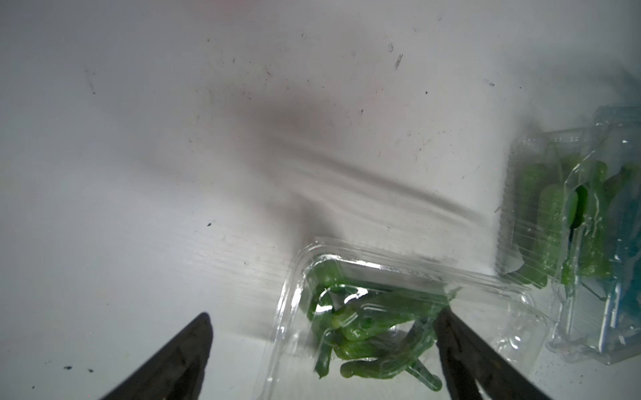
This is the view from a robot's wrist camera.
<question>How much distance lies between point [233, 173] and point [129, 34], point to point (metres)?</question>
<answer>0.092 metres</answer>
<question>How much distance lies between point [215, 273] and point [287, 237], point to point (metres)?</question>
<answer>0.057 metres</answer>
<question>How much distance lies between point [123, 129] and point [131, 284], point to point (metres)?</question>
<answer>0.096 metres</answer>
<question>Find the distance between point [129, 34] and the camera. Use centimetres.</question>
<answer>12.9 centimetres</answer>
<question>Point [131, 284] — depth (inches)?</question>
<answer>6.0 inches</answer>
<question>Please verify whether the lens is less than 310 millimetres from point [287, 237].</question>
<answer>yes</answer>
